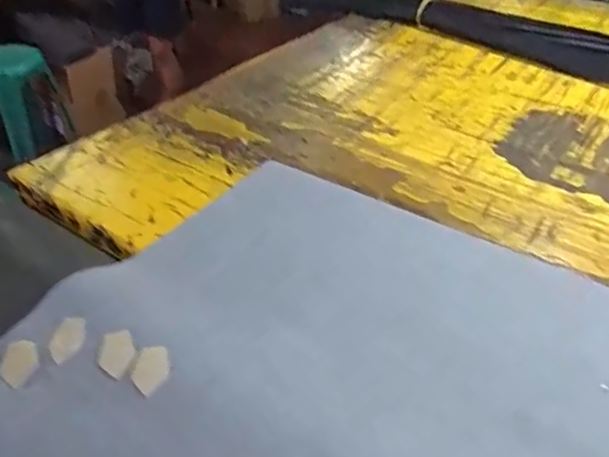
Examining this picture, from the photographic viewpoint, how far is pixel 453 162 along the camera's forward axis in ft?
3.37

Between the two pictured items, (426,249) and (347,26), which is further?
(347,26)

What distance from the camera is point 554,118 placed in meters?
1.19

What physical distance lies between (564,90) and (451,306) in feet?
2.78

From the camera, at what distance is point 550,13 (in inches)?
70.60

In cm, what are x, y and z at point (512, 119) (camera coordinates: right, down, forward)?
(44.8, -23.6, 117.6)

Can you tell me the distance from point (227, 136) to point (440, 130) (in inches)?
17.23

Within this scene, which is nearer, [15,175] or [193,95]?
[15,175]

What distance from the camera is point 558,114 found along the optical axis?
1211 mm

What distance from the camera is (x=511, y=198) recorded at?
93.6 centimetres

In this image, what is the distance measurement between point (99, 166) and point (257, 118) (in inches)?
13.24

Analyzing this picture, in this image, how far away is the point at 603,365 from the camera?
0.66m

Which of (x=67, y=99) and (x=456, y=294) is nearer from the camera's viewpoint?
(x=456, y=294)

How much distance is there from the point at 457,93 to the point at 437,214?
0.48 m

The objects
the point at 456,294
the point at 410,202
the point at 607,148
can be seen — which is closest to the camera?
the point at 456,294

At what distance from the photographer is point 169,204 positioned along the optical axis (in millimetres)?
877

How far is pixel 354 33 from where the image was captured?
155.4 cm

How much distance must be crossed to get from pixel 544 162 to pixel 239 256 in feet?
2.13

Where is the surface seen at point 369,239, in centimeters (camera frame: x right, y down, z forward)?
(9.3, 1.6, 77.2)

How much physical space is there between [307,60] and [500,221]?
2.752 feet

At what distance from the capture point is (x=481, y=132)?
3.678ft

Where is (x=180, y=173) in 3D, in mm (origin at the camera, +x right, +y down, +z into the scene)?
(-230, -102, 975)

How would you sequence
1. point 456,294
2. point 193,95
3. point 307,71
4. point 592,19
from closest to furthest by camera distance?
point 456,294 → point 193,95 → point 307,71 → point 592,19
